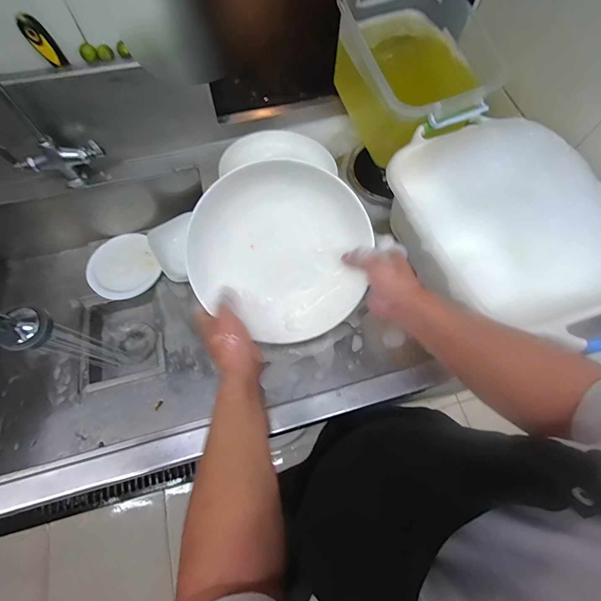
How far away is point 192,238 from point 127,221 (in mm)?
566

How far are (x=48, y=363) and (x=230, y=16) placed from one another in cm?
125.3

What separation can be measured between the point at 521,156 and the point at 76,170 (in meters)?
0.85

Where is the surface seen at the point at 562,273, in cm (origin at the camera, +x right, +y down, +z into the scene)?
(39.3, -4.0, 50.1)

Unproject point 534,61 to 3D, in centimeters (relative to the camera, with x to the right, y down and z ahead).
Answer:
(43.7, -44.5, 62.2)

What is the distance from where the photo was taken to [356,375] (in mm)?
581

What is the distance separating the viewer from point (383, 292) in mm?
451

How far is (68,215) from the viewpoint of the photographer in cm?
82.6

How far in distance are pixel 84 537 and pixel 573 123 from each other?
2.06 m

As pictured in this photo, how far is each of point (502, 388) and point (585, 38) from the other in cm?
61.0

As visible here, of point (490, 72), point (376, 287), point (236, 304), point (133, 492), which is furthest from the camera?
point (133, 492)

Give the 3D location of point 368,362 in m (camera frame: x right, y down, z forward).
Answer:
(0.119, 0.110, 0.588)

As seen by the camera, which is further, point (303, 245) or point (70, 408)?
point (70, 408)

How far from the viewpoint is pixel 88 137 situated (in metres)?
0.71

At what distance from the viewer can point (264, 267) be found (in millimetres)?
504

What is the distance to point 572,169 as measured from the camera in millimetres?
496

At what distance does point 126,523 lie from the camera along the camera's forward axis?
155.0cm

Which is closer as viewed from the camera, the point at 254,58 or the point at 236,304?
the point at 236,304

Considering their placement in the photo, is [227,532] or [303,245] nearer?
[227,532]

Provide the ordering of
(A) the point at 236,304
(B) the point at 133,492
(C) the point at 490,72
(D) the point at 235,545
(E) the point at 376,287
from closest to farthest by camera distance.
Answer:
(D) the point at 235,545 → (E) the point at 376,287 → (A) the point at 236,304 → (C) the point at 490,72 → (B) the point at 133,492

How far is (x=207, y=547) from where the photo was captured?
1.006 feet

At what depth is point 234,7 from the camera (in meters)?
1.15

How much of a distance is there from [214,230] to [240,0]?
1156 millimetres
